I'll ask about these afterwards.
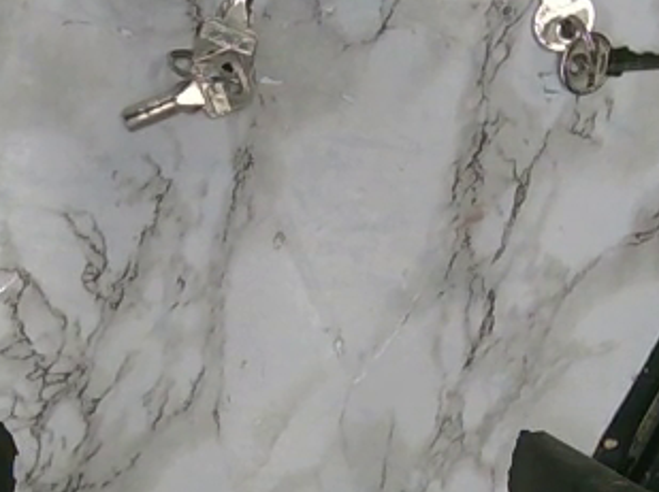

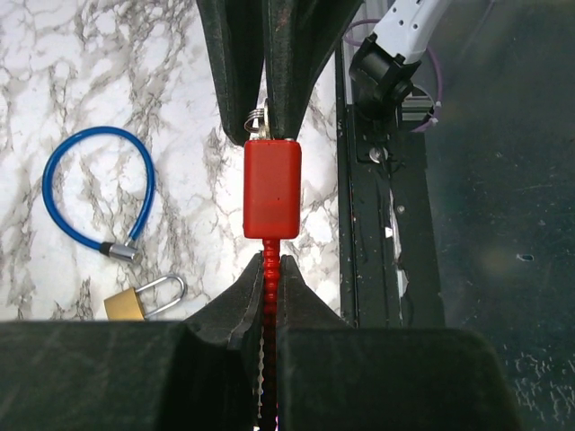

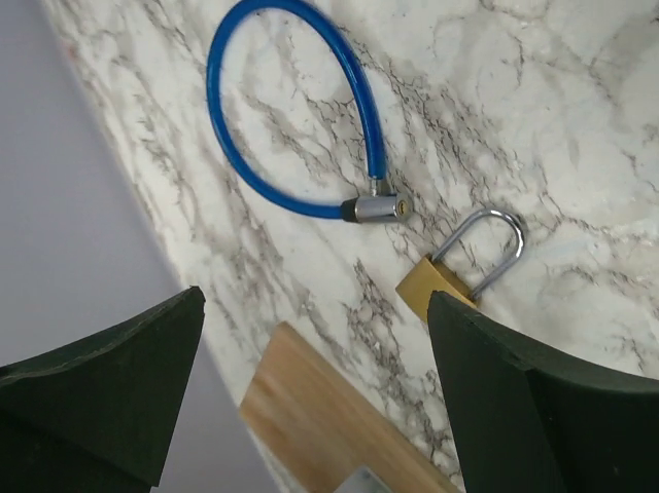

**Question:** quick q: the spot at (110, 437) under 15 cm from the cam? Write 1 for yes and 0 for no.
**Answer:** 1

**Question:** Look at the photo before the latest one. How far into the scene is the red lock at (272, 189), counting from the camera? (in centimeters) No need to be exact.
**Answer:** About 11 cm

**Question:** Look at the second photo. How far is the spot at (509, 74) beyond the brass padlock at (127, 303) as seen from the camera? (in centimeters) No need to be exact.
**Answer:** About 12 cm

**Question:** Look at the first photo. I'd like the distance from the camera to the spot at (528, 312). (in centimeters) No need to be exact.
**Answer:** About 31 cm

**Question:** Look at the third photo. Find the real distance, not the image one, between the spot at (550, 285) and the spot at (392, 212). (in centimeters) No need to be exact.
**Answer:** About 12 cm

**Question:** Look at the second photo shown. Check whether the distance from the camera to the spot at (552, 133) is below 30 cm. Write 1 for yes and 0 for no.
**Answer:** 0

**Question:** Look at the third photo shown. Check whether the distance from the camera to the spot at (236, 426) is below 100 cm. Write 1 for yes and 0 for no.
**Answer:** 1

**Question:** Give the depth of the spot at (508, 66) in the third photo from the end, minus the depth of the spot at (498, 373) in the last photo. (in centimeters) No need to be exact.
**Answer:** 20 cm

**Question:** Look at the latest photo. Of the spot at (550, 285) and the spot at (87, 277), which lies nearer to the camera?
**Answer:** The spot at (550, 285)

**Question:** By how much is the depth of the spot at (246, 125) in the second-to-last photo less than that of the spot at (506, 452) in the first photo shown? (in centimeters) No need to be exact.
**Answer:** 19 cm

